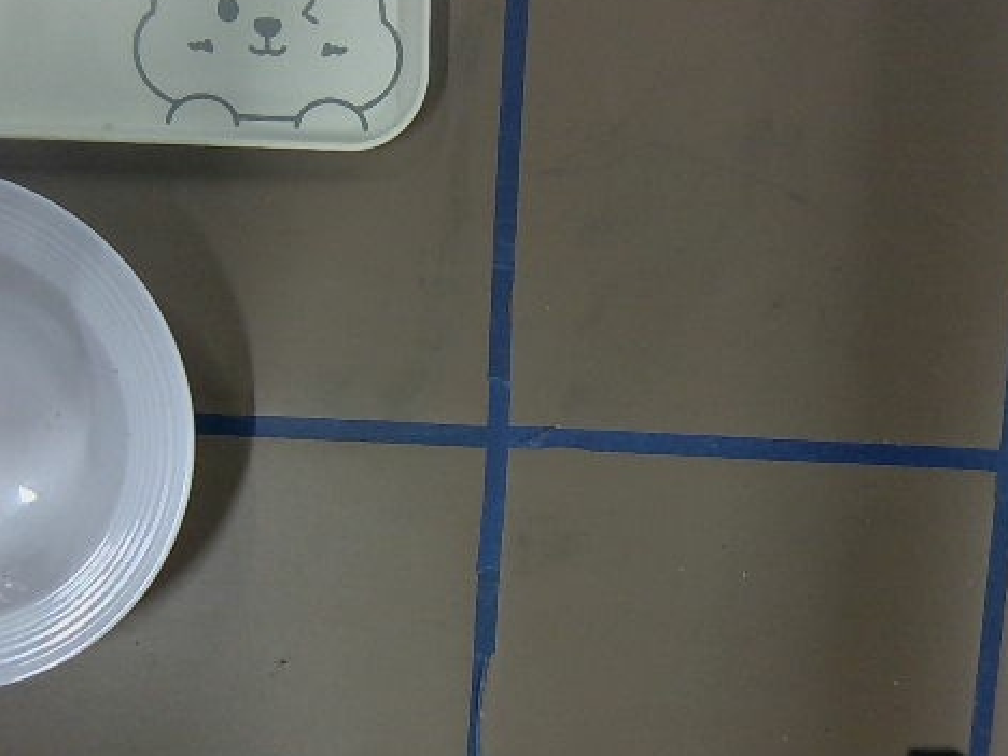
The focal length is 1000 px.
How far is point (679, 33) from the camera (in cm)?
44.3
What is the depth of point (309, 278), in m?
0.449
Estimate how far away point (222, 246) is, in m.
0.446
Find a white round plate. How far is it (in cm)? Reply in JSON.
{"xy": [24, 352], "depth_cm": 44.2}
